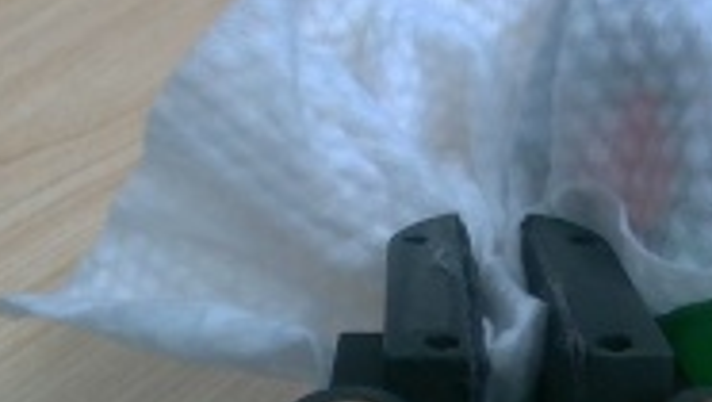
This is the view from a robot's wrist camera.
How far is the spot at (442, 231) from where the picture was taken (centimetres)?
10.0 centimetres

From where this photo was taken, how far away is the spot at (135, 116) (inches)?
8.1 inches

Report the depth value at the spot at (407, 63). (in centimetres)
12.2 centimetres

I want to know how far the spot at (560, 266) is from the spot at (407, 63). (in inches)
1.7 inches

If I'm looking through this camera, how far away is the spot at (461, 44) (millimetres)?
119 millimetres

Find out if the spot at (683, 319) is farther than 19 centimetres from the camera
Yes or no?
no

